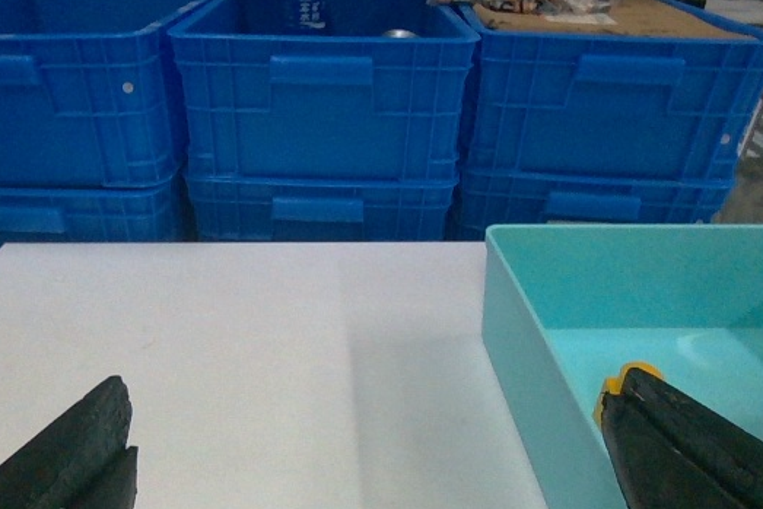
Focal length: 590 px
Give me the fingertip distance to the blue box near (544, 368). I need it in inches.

10.7

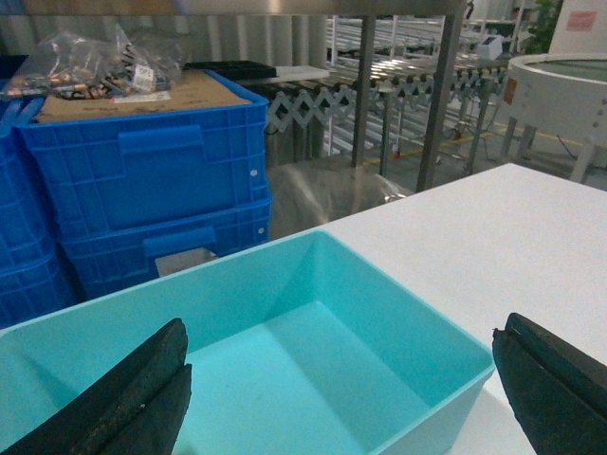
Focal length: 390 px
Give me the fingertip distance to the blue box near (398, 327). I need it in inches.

10.9

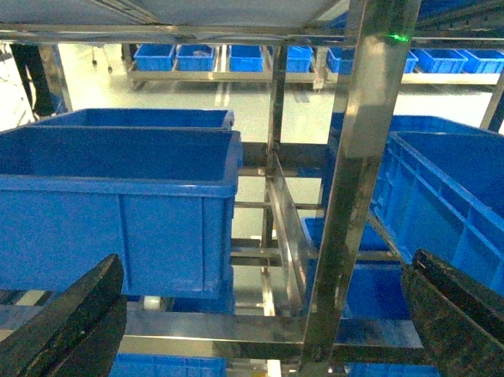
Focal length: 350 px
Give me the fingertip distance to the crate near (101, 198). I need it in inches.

14.1

